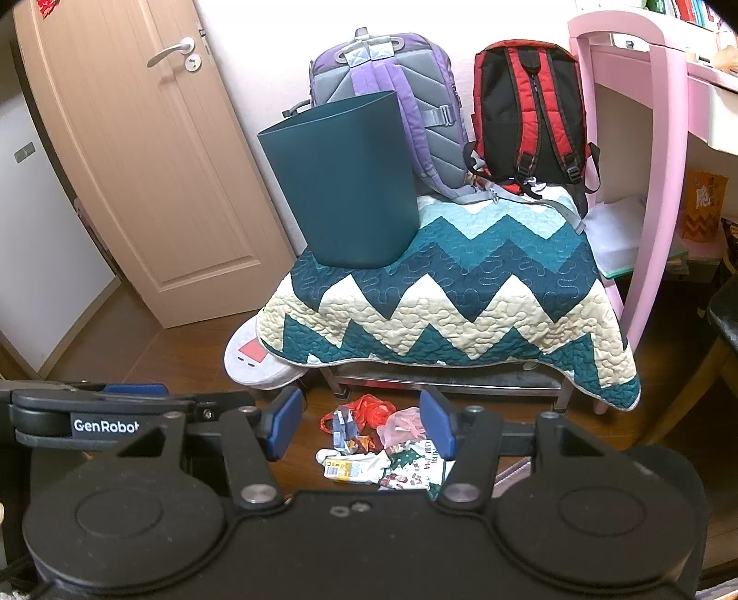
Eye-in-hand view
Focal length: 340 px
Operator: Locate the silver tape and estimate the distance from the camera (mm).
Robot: Not in view
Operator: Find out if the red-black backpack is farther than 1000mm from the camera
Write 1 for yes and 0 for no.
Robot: 0
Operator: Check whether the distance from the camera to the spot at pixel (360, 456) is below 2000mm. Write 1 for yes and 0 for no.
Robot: 1
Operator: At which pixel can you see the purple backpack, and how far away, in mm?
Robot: (392, 84), 593mm
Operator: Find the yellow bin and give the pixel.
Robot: Yellow bin not visible
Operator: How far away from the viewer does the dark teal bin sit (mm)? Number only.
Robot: 526
